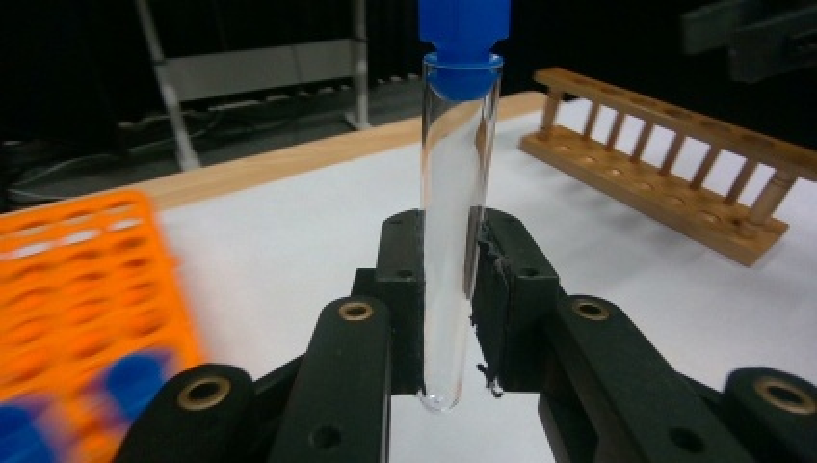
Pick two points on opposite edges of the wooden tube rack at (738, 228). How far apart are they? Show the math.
Physical size ≈ 21.6 cm
Edges: (538, 129), (775, 206)
Size in pixels = √((775 − 538)² + (206 − 129)²) = 249 px
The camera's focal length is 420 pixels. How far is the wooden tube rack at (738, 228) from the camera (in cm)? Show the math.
Distance from the camera = focal length × physical size ÷ size in pixels = 420 × 21.6 ÷ 249 = 36.4 cm
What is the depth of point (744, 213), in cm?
35.9
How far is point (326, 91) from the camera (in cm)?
225.9
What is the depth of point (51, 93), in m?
1.354
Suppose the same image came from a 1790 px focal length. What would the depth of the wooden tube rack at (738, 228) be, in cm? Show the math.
Distance from the camera = focal length × physical size ÷ size in pixels = 1790 × 21.6 ÷ 249 = 155.3 cm
